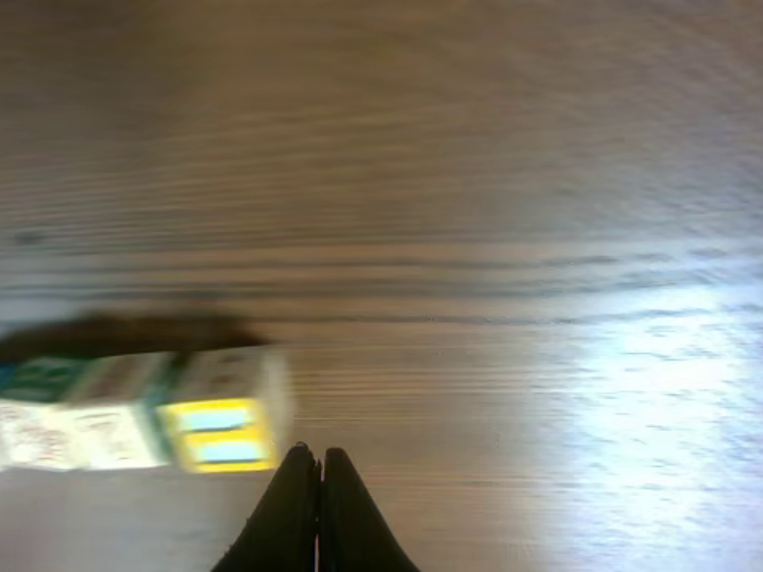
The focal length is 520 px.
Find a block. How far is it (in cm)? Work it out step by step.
Location: (229, 410)
Opposite edges: (223, 350), (230, 471)
Size in pixels = √((230 - 223)² + (471 - 350)²) = 121 px
Physical size ≈ 4.0 cm
Distance = focal length × physical size / size in pixels = 520 × 4.0 / 121 = 17.2 cm
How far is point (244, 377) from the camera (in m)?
0.167
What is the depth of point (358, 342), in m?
0.177
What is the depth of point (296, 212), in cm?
16.0
